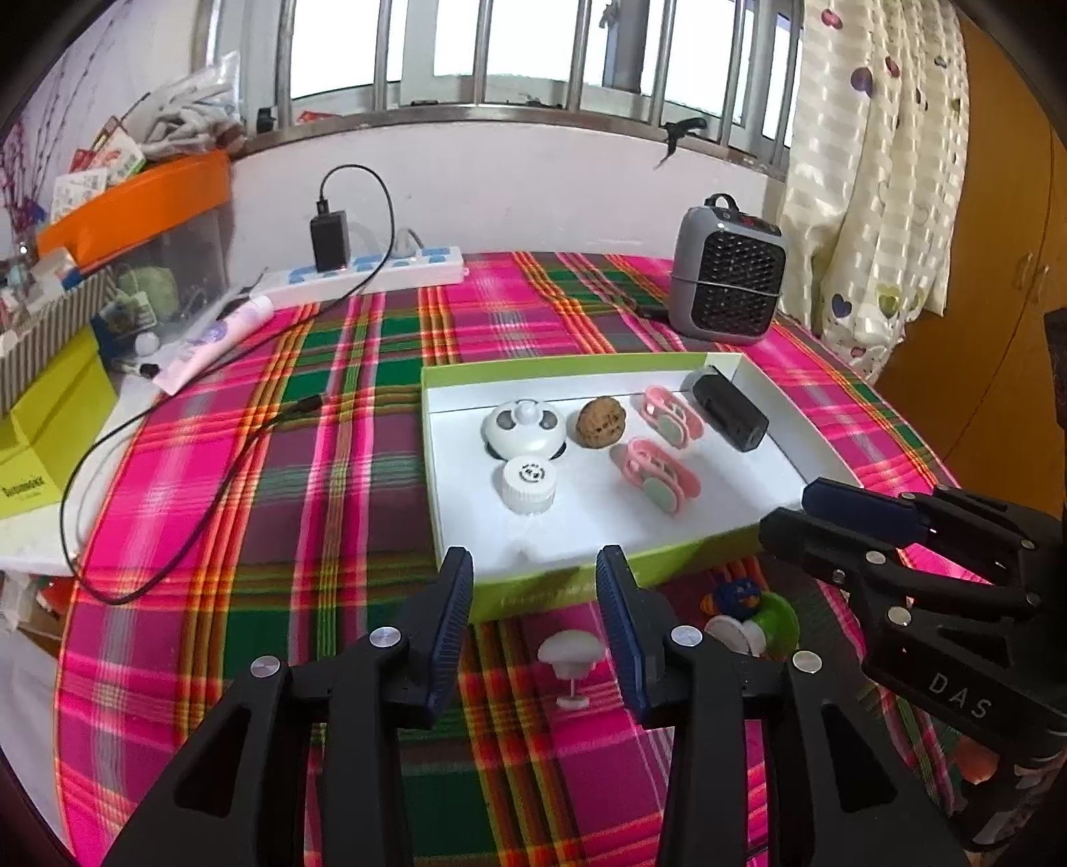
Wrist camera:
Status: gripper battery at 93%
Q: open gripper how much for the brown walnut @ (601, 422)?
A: 0.029 meters
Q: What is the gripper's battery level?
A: The gripper's battery is at 93%.
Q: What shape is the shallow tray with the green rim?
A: Rectangular
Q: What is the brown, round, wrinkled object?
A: A walnut
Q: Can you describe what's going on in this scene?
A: Black gripper jaws reach over a table covered with a bright plaid cloth, where an open box holds several small items. More objects sit around it, including a power strip and a tube on the left. Behind the table are a barred window and a patterned curtain.
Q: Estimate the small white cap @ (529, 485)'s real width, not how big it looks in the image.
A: 0.027 meters
